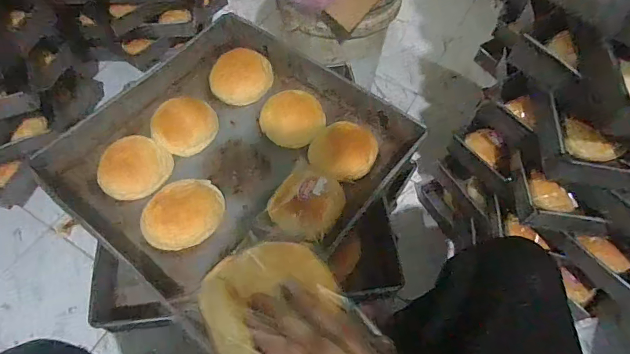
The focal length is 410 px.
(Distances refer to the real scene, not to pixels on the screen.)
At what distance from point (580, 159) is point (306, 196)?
1.439 feet

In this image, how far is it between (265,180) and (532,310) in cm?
37.8

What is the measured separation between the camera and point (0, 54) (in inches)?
31.88

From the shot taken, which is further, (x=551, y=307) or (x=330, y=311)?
(x=551, y=307)

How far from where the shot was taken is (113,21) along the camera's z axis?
1.06 meters

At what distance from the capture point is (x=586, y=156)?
637 mm

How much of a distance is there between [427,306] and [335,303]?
0.30m

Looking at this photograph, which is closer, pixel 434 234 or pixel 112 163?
pixel 112 163

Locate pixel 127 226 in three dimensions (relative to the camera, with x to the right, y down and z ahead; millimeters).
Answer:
(-262, 68, 561)

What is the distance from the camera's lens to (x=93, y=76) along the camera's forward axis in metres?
1.10

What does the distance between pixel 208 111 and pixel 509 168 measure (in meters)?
0.56

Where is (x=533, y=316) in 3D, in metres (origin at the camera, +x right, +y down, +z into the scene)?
(0.251, 0.160, 0.489)

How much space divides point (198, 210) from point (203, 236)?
0.04 metres

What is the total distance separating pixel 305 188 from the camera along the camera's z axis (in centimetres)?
53.7

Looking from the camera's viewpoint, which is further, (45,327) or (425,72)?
(425,72)

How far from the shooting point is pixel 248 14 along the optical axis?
1341 millimetres

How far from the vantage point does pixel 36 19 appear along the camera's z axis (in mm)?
917

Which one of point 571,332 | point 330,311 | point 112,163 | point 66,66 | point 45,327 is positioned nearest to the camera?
point 330,311

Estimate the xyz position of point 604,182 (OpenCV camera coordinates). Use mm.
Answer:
(444, 6, 643)

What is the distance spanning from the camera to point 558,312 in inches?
19.07

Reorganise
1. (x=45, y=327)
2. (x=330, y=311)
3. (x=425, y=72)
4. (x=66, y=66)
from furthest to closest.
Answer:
(x=425, y=72) > (x=66, y=66) > (x=45, y=327) > (x=330, y=311)

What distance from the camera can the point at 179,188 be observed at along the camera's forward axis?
548 millimetres

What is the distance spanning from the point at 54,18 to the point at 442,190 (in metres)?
1.07
